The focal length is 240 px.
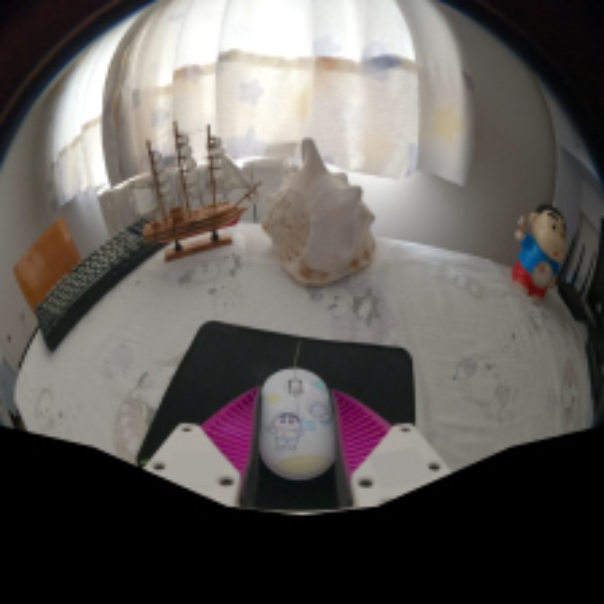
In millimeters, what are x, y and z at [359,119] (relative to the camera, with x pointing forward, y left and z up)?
(402, -130, 409)

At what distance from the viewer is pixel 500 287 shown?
13.73 inches

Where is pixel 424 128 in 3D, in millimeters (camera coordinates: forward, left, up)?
(424, -322, 455)

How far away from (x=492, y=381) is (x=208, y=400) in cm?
33.2

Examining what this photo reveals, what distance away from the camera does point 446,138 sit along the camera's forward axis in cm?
40.4

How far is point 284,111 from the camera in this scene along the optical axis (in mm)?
477

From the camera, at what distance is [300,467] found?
0.10m

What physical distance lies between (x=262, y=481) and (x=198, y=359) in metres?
0.14

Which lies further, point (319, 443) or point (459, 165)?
point (459, 165)

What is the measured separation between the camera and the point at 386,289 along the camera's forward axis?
33.4cm

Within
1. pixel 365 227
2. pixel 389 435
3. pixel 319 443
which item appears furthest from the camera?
pixel 365 227

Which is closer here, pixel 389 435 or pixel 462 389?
pixel 389 435

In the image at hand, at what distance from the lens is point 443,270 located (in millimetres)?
378

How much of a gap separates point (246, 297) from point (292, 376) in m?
0.19

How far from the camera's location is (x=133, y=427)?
0.16 meters

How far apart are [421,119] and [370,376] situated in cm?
62.7

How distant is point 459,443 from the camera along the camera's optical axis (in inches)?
6.41

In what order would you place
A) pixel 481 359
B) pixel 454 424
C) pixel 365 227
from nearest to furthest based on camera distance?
pixel 454 424, pixel 481 359, pixel 365 227

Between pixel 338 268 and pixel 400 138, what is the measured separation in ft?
1.12

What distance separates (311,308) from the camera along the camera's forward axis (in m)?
0.30

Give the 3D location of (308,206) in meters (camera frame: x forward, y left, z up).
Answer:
(0.301, -0.009, 0.128)

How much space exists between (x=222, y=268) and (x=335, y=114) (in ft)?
1.41

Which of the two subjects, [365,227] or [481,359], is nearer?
[481,359]
